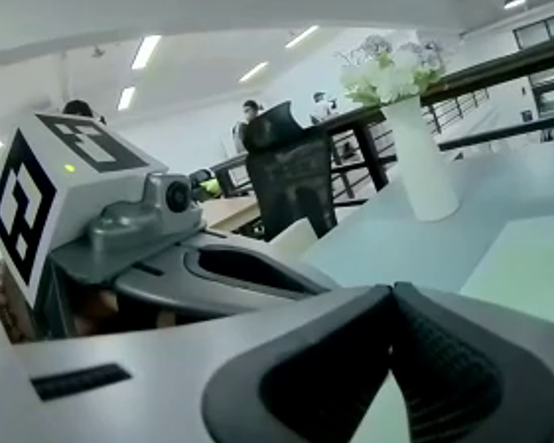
[request] depth of pixel (375, 280)
Use a full sentence.
[reply] From where the picture was taken, pixel (375, 280) is about 442 millimeters away.
[request] From the camera, how far is pixel (493, 231)? Use a full sentence.
[reply] The estimated depth of pixel (493, 231) from the camera is 376 millimeters.
[request] What's the camera depth reading for pixel (326, 280)? Use a full sentence.
[reply] The distance between the camera and pixel (326, 280) comes out to 157 millimeters.
[request] which one closer to camera, pixel (275, 130) or pixel (204, 195)? Use a full sentence.
[reply] Out of pixel (275, 130) and pixel (204, 195), closest to the camera is pixel (275, 130).
[request] How far away from the viewer does pixel (349, 316) sit? Use a full sentence.
[reply] The camera is separated from pixel (349, 316) by 93 millimeters.
[request] distance pixel (505, 77) and pixel (275, 130)
Use a full sentence.
[reply] Pixel (275, 130) lies at a distance from pixel (505, 77) of about 965 millimeters.
